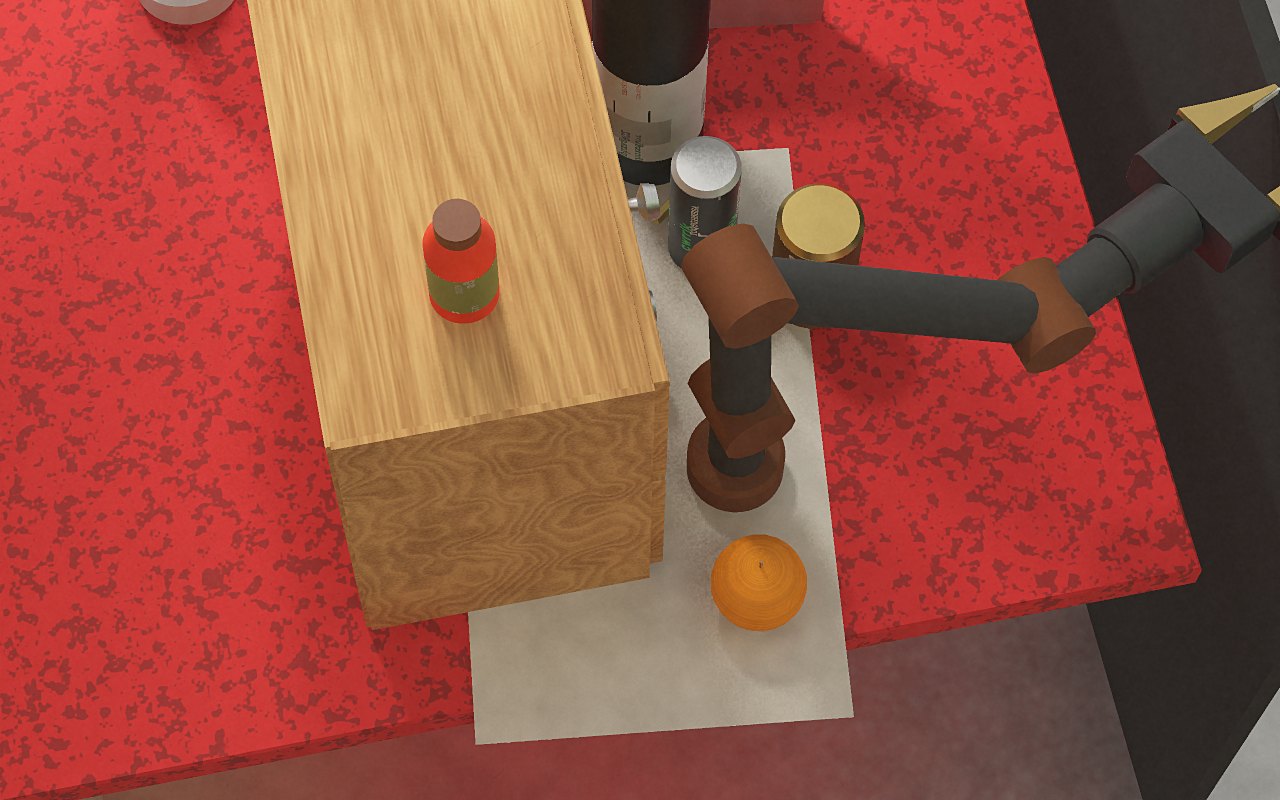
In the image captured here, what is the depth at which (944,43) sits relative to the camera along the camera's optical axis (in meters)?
2.330

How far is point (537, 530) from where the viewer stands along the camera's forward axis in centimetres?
200.4

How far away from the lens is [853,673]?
2.967 metres

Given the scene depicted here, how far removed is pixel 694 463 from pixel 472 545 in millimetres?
212

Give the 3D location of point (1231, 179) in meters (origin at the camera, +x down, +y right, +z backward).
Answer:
(-0.158, 0.424, -2.049)

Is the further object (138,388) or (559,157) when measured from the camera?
(138,388)

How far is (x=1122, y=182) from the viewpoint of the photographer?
256.5cm

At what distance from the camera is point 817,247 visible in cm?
211.3

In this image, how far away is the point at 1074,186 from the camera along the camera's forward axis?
2.276 m

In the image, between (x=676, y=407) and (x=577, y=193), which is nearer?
(x=577, y=193)

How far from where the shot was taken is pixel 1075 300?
2.000 meters

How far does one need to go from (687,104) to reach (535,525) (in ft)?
1.241

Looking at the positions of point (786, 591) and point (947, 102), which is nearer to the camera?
point (786, 591)

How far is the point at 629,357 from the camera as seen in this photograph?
1840 millimetres

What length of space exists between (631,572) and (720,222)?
10.80 inches

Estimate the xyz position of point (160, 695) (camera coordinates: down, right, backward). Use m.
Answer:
(0.217, -0.351, -2.094)

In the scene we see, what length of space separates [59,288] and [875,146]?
25.80 inches

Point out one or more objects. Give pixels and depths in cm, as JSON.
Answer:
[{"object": "bottle", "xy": [461, 263], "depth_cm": 178.1}]
